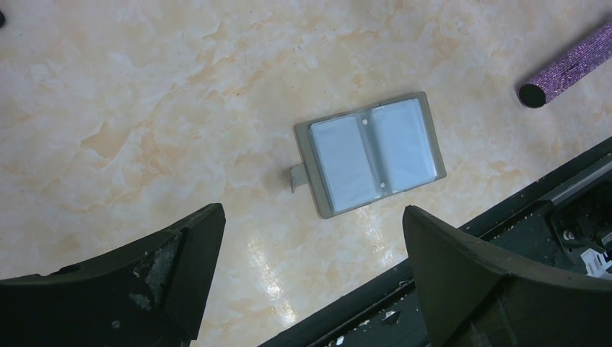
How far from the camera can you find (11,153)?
0.267 m

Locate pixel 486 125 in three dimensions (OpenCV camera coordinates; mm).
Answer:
(223, -61, 394)

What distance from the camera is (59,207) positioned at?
0.900 ft

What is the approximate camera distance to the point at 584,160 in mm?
443

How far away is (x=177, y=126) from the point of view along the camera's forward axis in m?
0.302

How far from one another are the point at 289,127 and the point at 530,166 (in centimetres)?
32.6

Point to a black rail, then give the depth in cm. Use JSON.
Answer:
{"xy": [495, 221], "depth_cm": 39.7}

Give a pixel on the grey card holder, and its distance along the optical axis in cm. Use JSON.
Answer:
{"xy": [369, 154], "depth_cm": 34.1}

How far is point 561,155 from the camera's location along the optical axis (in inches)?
16.67

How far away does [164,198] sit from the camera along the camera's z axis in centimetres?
29.7

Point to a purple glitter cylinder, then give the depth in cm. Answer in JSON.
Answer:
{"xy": [570, 63], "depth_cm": 38.9}

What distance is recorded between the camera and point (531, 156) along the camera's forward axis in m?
0.411

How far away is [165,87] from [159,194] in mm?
103

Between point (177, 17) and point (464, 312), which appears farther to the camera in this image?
point (177, 17)

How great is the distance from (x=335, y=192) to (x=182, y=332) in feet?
0.781

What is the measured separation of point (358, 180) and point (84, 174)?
0.861ft

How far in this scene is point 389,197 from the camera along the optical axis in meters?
0.356

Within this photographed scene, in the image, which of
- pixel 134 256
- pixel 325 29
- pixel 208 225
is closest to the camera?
pixel 134 256

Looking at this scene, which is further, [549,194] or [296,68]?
[549,194]

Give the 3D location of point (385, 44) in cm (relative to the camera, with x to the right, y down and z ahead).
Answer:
(8.6, -15.1, 36.3)
